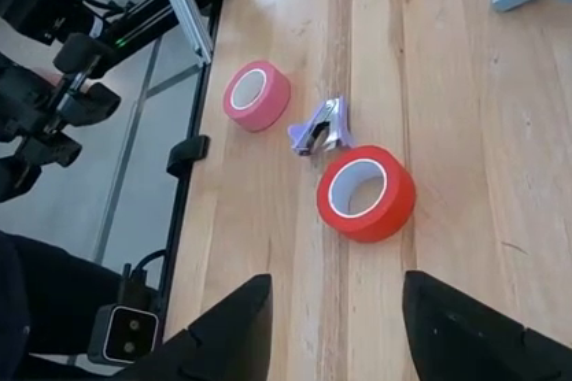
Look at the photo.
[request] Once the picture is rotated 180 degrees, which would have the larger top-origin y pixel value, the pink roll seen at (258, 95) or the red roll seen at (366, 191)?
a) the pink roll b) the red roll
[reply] a
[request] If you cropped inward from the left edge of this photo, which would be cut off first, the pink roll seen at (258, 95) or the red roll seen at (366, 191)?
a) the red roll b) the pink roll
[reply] b
